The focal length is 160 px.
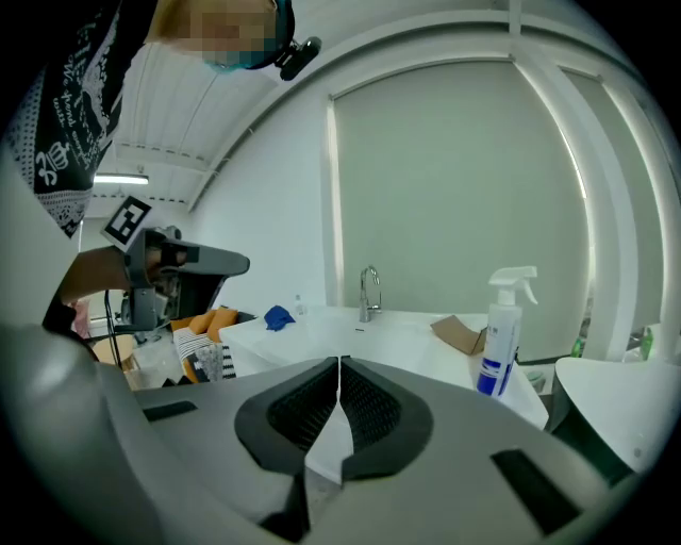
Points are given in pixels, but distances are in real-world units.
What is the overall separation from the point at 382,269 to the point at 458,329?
20.32 inches

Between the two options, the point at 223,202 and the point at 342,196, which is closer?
the point at 342,196

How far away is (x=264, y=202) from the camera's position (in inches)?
47.24

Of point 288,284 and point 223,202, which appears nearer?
point 288,284

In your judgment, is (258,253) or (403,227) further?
(258,253)

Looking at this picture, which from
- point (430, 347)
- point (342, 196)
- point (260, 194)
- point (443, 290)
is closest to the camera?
point (430, 347)

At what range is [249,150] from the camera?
1387 mm

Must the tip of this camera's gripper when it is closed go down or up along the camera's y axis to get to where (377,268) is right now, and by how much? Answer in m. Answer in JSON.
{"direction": "up", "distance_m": 0.110}

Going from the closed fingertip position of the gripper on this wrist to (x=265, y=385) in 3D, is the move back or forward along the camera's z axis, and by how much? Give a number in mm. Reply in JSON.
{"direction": "back", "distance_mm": 39}

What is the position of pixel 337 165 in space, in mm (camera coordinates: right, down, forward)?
(-18, -815, 1006)

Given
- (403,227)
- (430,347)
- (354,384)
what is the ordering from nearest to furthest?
(354,384) < (430,347) < (403,227)

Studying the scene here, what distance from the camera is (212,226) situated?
1970 millimetres

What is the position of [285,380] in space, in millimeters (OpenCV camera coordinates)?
(-30, 55, 75)

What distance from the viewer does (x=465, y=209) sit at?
650mm

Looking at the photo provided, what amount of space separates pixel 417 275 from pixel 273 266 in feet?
3.231

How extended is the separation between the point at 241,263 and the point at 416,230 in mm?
846

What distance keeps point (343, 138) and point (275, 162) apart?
603 millimetres

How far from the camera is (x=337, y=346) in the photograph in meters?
0.546

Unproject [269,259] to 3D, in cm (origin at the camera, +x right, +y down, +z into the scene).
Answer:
(-55.3, -15.1, 118.0)

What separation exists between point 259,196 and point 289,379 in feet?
5.185

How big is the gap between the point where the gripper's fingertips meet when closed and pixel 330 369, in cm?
1.4

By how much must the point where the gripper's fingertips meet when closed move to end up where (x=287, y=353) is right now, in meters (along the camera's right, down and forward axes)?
(-0.169, 0.199, 0.383)

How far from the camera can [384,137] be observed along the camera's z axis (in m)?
0.815

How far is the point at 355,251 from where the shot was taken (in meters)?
0.984

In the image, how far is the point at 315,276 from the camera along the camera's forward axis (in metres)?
0.942

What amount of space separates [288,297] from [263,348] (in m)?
0.584

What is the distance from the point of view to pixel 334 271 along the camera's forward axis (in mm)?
994
